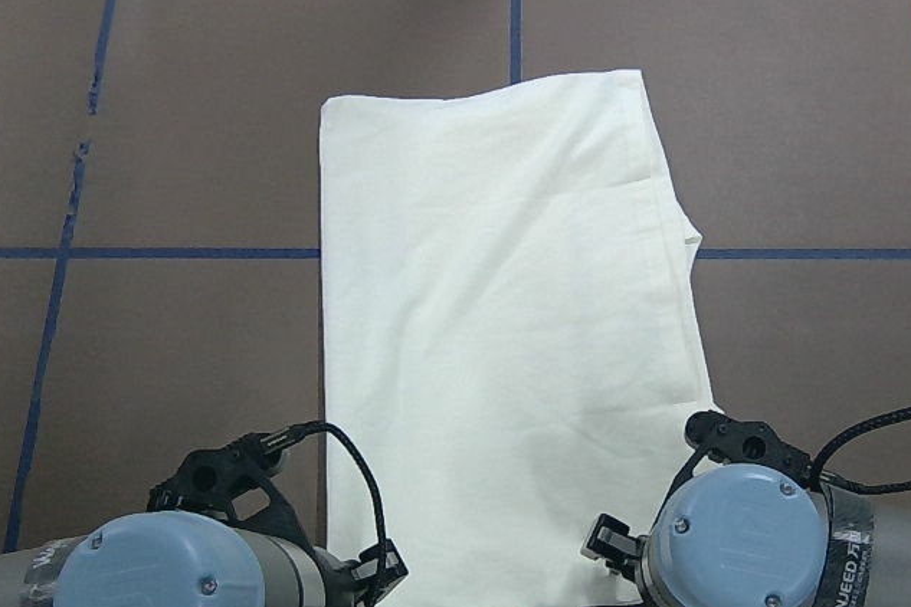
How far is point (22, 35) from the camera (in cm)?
97.9
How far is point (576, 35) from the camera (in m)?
0.986
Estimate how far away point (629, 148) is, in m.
0.925
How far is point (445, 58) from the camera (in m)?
0.976
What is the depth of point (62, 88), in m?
0.955
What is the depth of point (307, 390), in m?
0.853
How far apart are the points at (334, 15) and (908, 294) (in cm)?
60.7
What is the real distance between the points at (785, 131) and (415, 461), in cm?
46.6
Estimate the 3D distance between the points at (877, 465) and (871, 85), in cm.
38.4
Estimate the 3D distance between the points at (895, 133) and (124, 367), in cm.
73.0
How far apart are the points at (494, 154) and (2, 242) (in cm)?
44.6
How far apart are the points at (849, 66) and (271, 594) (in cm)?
77.3
